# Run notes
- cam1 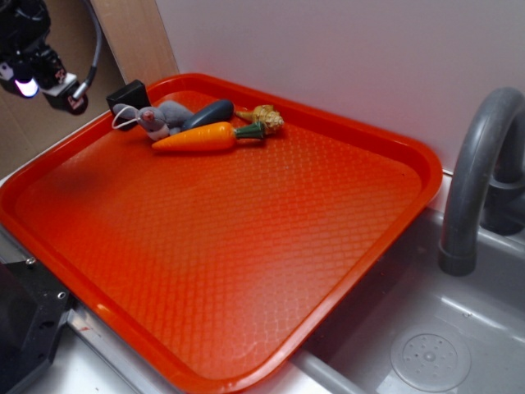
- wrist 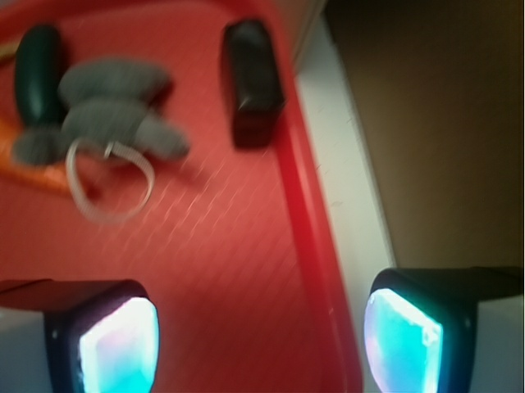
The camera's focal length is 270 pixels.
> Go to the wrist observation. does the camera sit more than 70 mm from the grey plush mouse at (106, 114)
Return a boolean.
true
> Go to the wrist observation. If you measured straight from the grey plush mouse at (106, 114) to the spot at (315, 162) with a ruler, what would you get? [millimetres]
roughly 101 mm
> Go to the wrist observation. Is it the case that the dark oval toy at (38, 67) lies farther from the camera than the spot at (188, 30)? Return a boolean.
false
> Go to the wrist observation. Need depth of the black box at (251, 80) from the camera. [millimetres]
roughly 117 mm
